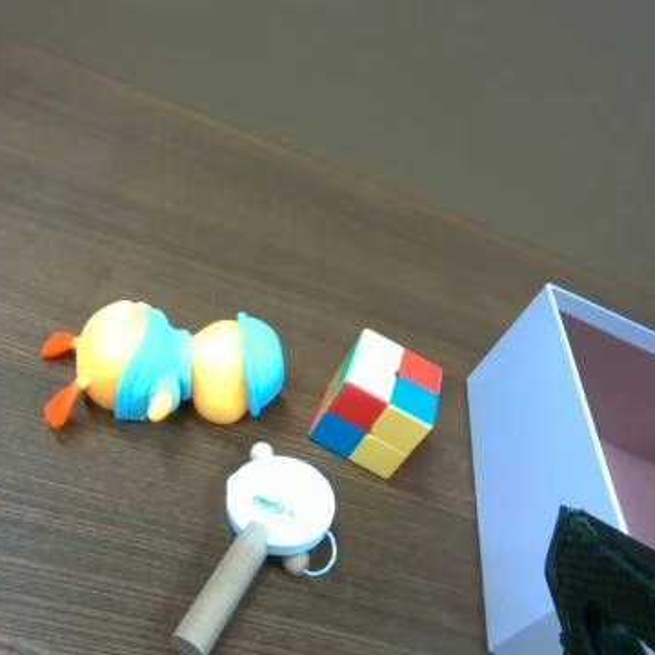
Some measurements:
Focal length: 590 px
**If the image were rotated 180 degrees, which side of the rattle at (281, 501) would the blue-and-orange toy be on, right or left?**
right

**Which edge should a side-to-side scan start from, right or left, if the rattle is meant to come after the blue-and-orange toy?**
left

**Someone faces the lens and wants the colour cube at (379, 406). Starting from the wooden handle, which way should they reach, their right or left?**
left

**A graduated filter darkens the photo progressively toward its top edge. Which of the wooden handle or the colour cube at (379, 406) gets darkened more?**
the colour cube

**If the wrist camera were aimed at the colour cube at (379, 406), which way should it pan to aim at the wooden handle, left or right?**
left

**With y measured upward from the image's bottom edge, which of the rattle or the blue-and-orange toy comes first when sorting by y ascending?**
the rattle

